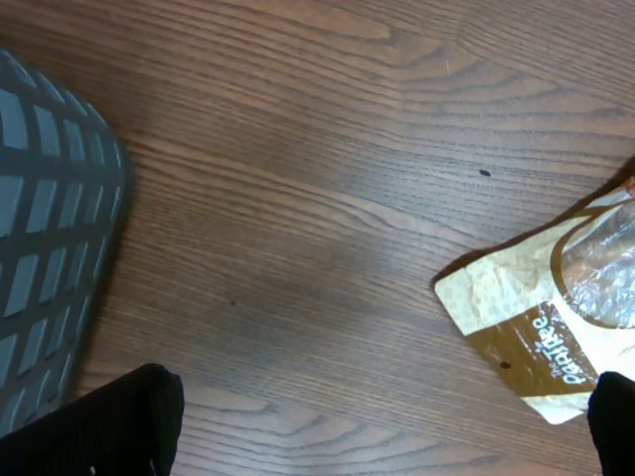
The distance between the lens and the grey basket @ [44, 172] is 7.2 inches.
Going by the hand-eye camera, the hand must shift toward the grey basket up.
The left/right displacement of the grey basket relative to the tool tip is 5.7 inches left.
